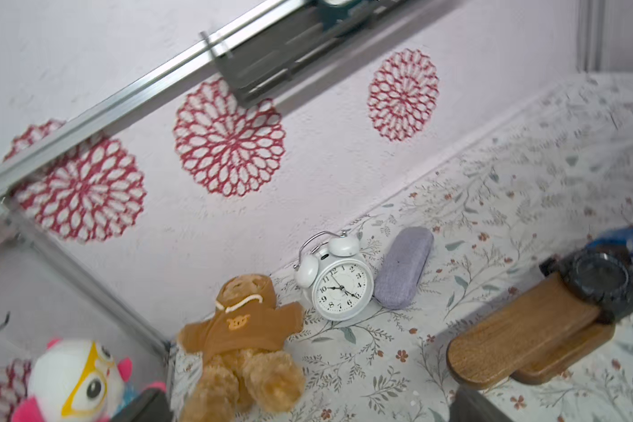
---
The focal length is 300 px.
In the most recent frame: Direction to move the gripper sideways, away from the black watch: left.
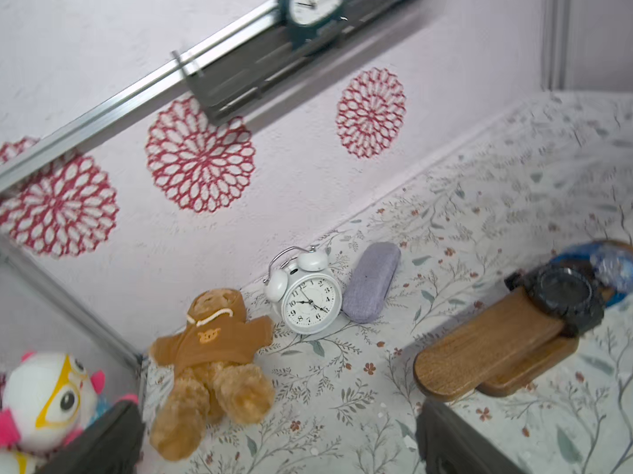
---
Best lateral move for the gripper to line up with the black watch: right.
